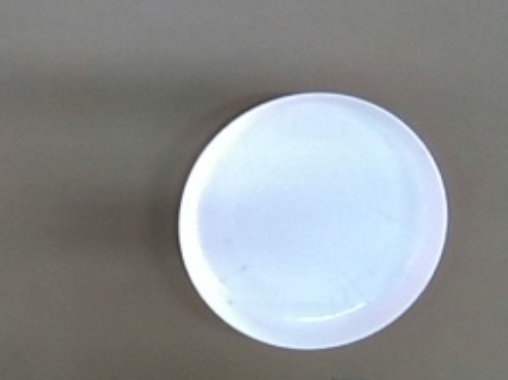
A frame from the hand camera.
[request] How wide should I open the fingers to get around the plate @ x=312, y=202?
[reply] approx. 18.6 cm
